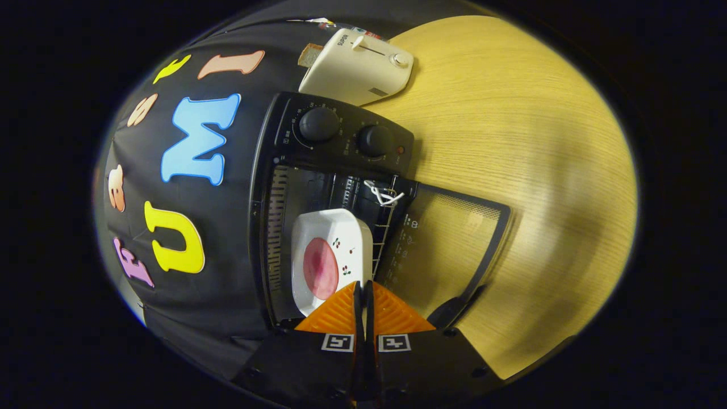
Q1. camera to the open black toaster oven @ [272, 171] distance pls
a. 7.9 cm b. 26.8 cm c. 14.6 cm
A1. c. 14.6 cm

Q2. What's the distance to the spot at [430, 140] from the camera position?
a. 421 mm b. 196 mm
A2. b. 196 mm

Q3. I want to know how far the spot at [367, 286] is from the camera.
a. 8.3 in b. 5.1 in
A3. b. 5.1 in

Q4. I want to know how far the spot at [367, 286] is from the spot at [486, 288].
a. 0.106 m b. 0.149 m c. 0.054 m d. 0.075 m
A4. a. 0.106 m

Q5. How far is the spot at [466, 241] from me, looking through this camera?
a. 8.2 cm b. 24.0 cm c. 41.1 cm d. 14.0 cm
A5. d. 14.0 cm

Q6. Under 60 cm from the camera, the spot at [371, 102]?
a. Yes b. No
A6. a. Yes

